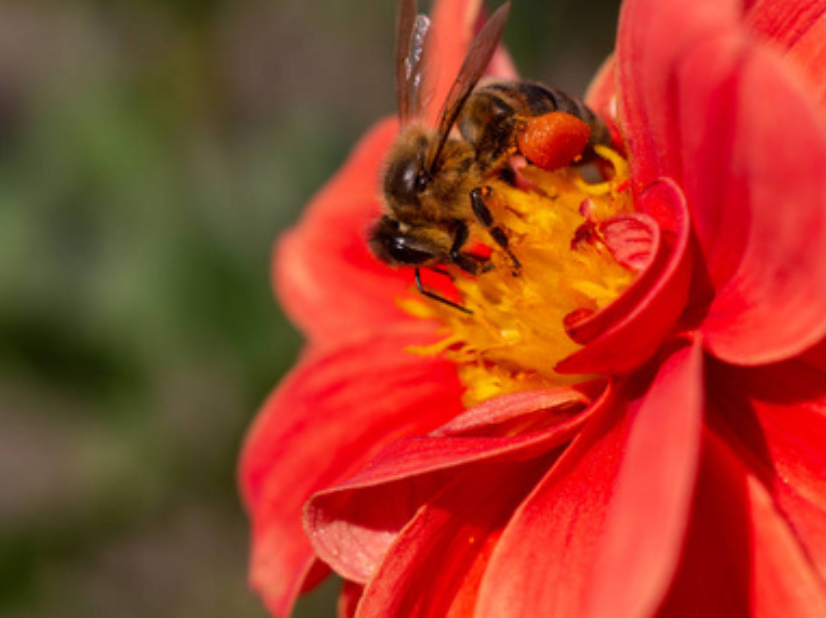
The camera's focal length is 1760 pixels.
Operator: need distance the red petal at (764, 208) to the curled red petal at (420, 478)
Robot: Around 2.6 cm.
Operator: How much distance separates the camera from the curled red petal at (420, 478)?
Robot: Around 9.7 cm.
